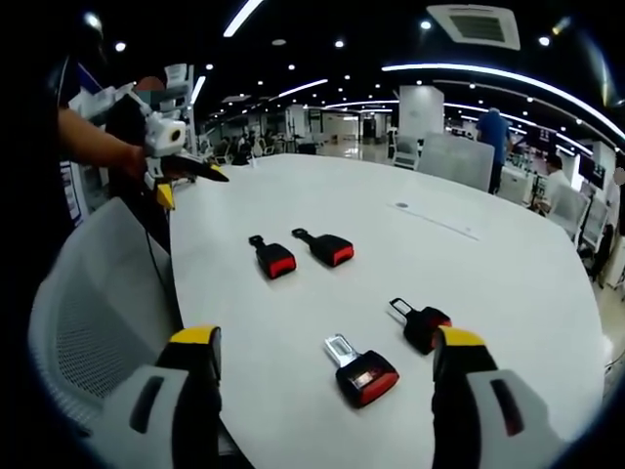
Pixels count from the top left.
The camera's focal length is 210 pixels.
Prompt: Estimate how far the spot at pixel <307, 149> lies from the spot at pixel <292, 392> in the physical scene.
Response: About 5.62 metres.

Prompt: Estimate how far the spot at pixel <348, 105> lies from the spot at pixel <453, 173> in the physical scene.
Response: About 6.03 metres.

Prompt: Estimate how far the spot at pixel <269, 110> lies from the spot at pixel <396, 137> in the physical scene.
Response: About 4.75 metres.

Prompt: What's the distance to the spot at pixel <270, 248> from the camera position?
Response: About 0.34 metres.

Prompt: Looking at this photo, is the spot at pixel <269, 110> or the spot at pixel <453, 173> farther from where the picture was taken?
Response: The spot at pixel <269, 110>.

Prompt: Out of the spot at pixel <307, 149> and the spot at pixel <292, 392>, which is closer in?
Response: The spot at pixel <292, 392>.

